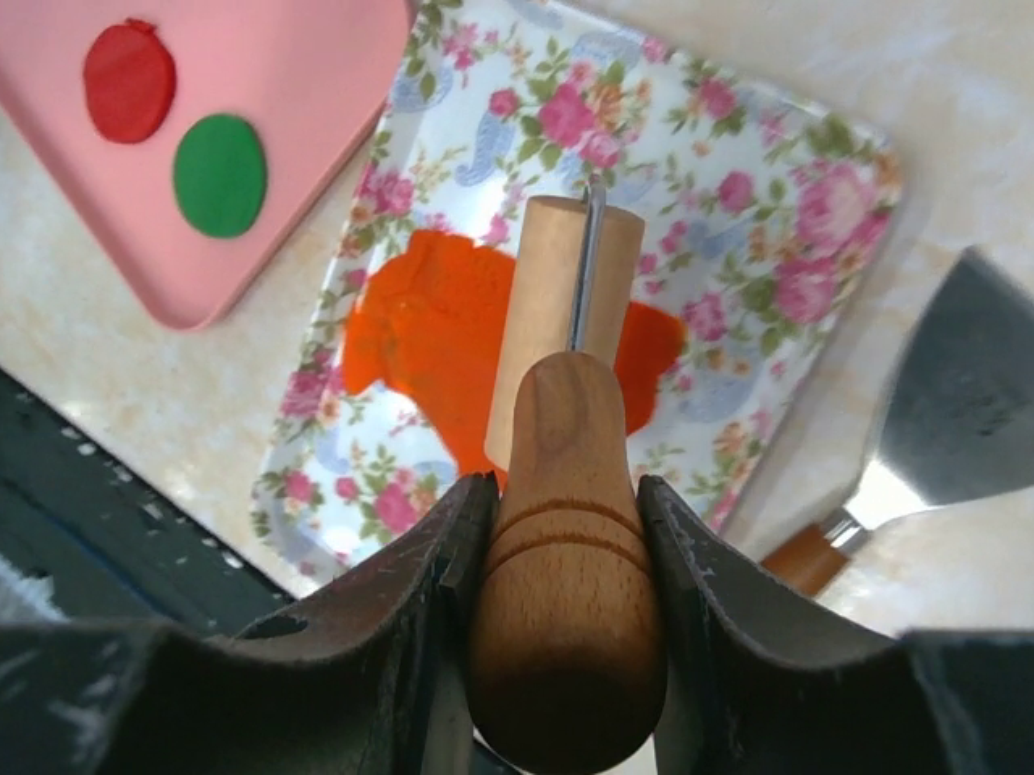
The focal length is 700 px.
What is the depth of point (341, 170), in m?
0.34
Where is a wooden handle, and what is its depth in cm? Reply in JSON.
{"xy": [567, 653], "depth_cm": 9.2}
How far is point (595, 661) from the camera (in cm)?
9.2
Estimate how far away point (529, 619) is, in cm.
9.4
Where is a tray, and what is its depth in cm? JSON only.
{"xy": [543, 97], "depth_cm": 29.9}
